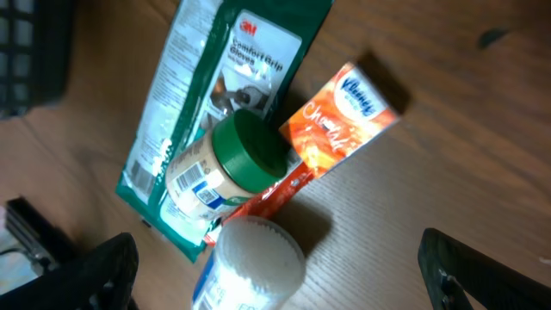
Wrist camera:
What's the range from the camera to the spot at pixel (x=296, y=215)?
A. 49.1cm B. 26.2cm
B.
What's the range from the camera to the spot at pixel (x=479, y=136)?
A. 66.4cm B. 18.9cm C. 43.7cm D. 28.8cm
B.
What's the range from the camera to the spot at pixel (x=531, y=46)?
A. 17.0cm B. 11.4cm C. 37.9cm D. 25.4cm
A.
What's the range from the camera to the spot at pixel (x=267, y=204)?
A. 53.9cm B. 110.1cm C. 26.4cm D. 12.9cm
C.
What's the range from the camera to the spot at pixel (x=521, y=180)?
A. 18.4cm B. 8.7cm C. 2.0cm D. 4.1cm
A.
